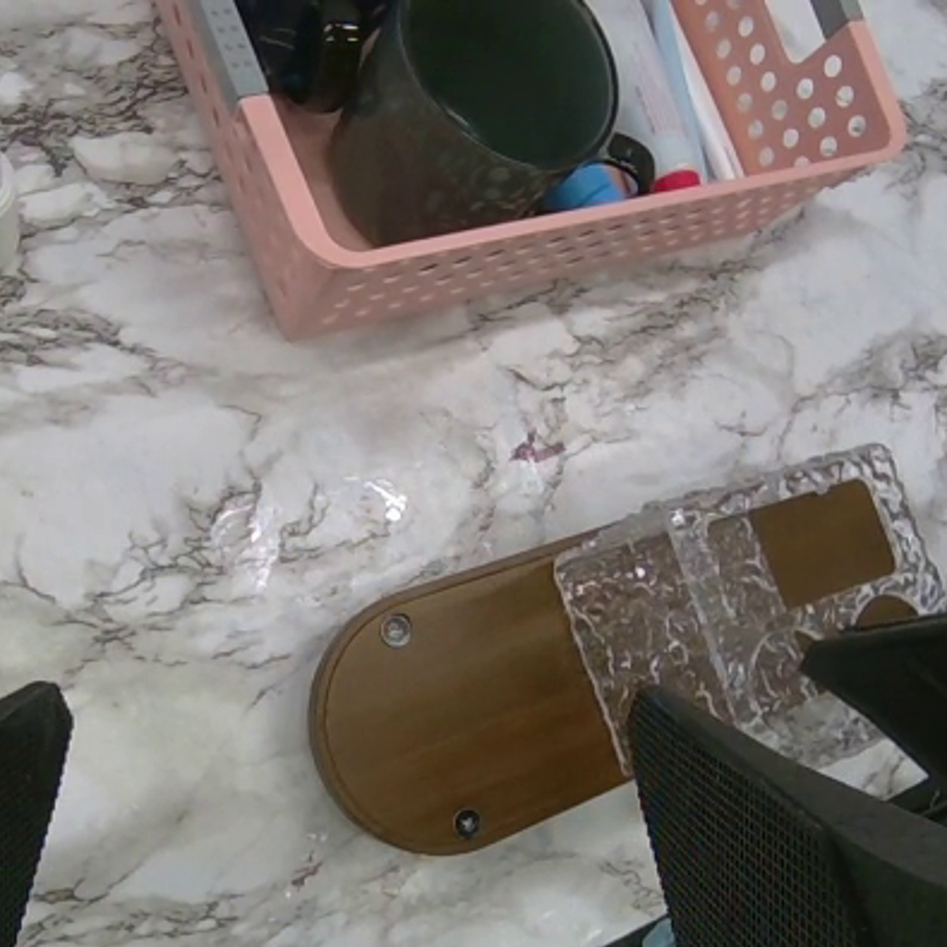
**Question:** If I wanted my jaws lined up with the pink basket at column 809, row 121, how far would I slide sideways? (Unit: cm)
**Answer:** 21 cm to the right

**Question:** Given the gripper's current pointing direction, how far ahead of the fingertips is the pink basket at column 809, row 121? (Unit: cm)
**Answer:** 37 cm

